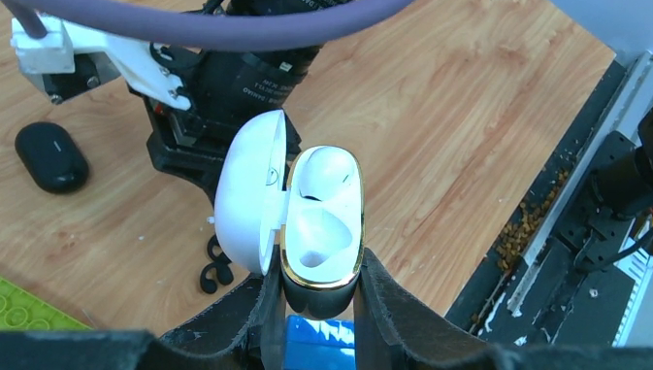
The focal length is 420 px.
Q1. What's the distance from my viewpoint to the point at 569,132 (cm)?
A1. 54.0 centimetres or so.

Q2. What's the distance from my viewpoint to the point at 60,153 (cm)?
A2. 32.9 centimetres or so.

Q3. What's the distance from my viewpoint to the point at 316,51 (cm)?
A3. 24.1 centimetres or so.

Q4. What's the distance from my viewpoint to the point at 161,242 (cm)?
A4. 34.2 centimetres or so.

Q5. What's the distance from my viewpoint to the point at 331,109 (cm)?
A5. 44.6 centimetres or so.

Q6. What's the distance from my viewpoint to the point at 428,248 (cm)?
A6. 40.1 centimetres or so.

